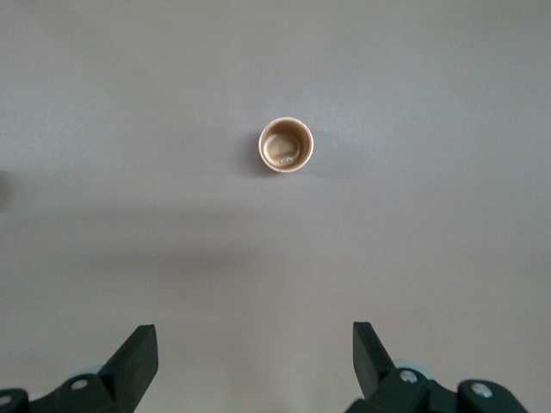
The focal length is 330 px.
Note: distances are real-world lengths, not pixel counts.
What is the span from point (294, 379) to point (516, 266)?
50.3 cm

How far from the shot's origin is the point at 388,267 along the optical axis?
65.4 centimetres

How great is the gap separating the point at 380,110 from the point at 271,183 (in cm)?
24.2

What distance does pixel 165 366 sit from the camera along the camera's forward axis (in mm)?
670

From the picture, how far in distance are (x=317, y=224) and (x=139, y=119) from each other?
38.0cm

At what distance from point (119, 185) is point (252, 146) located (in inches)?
10.19

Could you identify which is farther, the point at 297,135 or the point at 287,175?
the point at 287,175

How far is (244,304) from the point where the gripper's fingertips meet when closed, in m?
0.51

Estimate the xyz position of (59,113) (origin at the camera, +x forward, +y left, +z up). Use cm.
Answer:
(59.6, 39.3, 17.1)

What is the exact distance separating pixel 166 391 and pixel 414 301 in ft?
1.76

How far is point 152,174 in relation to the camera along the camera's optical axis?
24.26 inches

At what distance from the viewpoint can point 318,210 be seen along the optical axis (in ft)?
2.08

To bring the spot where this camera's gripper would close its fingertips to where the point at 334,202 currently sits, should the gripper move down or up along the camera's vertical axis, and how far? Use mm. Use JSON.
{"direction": "up", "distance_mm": 70}

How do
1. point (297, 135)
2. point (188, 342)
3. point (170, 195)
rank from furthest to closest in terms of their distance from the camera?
1. point (188, 342)
2. point (170, 195)
3. point (297, 135)

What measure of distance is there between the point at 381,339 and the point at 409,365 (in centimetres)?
8.4

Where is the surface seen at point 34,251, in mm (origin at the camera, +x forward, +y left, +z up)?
(629, 464, -84)

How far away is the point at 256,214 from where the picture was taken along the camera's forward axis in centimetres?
63.2

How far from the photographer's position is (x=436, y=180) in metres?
0.63

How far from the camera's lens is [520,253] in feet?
2.16

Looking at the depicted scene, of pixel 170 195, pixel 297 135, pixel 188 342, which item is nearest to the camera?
pixel 297 135

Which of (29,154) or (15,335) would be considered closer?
(29,154)

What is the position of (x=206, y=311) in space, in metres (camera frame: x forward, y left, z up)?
(0.656, 0.141, -0.204)

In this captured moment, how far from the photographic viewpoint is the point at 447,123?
618 mm

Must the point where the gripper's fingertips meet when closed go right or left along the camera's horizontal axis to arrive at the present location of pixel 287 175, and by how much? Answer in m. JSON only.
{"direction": "right", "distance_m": 0.029}

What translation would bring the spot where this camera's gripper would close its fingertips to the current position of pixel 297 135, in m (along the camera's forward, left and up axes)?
(0.412, -0.045, 0.185)

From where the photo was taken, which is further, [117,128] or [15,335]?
[15,335]

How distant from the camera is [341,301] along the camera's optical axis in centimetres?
66.1
